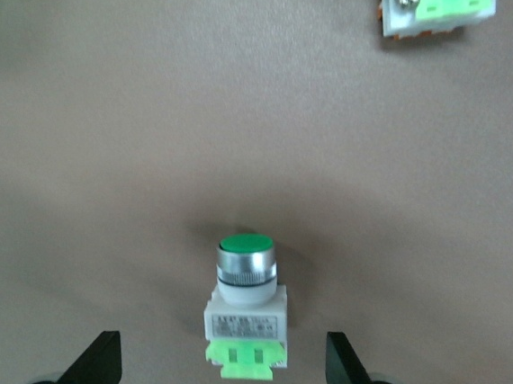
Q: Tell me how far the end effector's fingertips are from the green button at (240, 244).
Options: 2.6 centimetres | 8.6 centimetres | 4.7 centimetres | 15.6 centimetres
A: 4.7 centimetres
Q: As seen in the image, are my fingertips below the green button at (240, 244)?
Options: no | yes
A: yes
